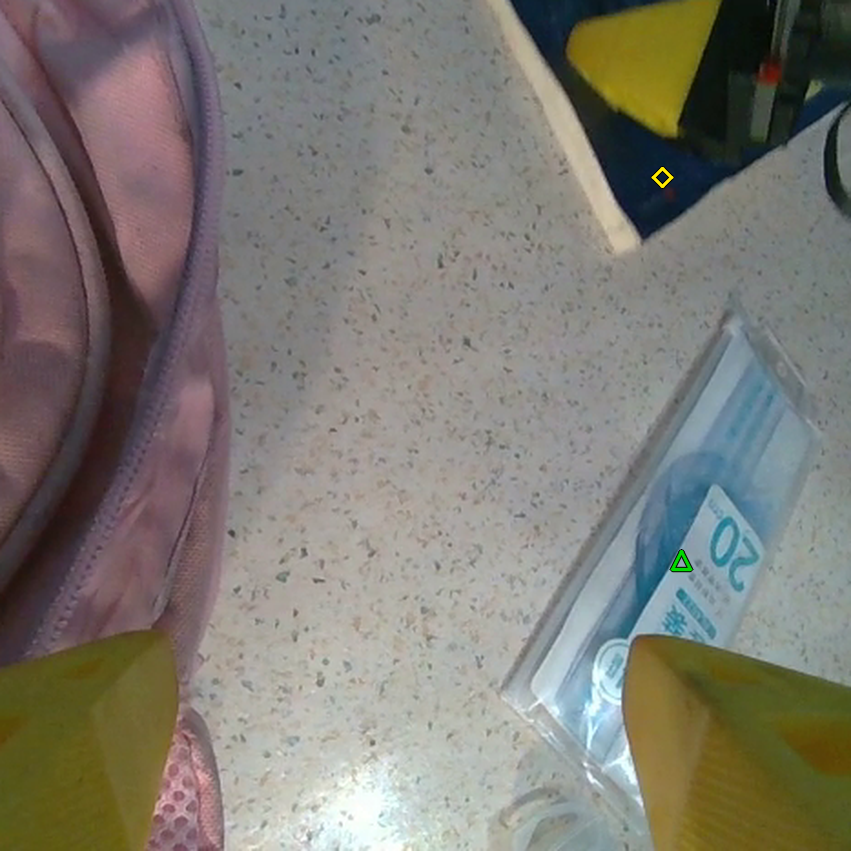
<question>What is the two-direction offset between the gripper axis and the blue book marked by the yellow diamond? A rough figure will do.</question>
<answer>5 inches right and 1 inch up</answer>
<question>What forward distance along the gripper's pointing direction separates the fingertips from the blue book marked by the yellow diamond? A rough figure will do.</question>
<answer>11 inches</answer>
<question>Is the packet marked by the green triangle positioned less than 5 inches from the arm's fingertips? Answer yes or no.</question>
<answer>no</answer>
